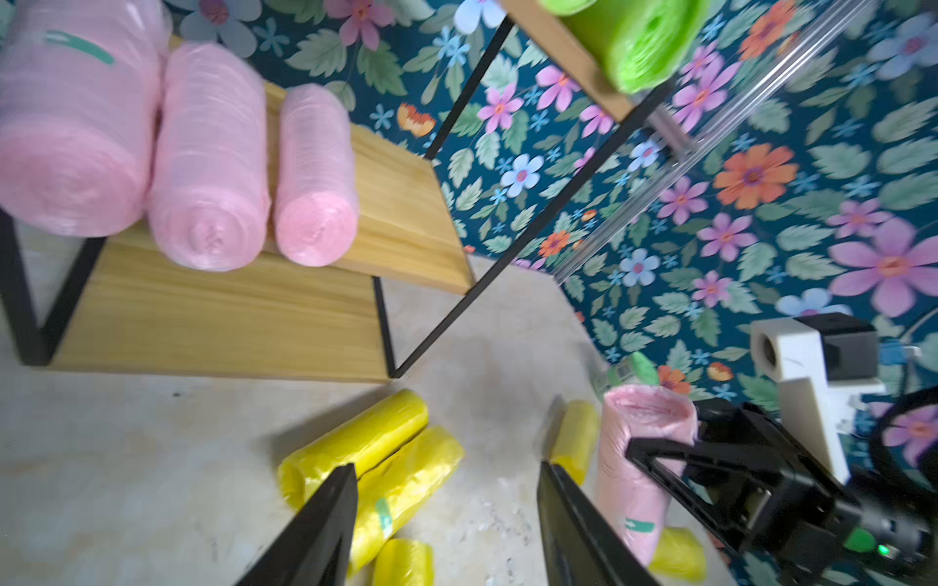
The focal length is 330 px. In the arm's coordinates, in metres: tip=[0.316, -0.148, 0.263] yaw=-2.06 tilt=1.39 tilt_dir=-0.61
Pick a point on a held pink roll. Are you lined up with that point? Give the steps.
Held pink roll: at (647, 422)
Where the gripper would land if lowered vertically: below the picture
Gap right in the picture ≈ 0.161 m
Gap up in the picture ≈ 0.074 m
Picture right, in the arm's axes = (cos(yaw), sin(yaw)) = (cos(-2.06), sin(-2.06)) = (-0.470, -0.883)
Picture up, in the arm's axes = (-sin(yaw), cos(yaw)) = (0.883, -0.470)
Move = gap right * picture right + gap up * picture up = 0.161 * (-0.470, -0.883) + 0.074 * (0.883, -0.470) = (-0.010, -0.177) m
Target = tip + move = (0.316, -0.148) + (-0.010, -0.177) = (0.306, -0.325) m
Length of the move = sqrt((-0.010)^2 + (-0.177)^2) = 0.177 m
Lined up (within 0.02 m)? 0.177 >= 0.02, so no
